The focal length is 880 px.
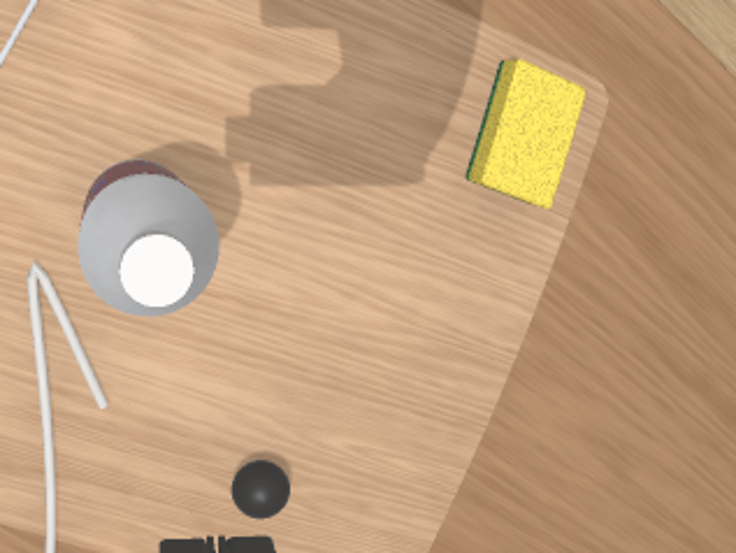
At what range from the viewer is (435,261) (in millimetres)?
599

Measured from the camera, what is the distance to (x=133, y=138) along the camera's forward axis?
1.723 feet

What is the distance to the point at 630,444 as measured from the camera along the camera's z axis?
0.683 m

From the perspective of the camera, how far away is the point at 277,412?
23.12 inches

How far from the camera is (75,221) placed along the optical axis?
524 millimetres

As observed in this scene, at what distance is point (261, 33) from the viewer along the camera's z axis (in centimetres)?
53.6

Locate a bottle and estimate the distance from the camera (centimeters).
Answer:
[149, 254], 34.6 centimeters

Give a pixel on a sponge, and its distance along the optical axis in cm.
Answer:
[525,133], 56.9 cm

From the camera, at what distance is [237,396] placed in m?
0.577

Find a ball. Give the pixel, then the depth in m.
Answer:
[261, 489], 0.554 m
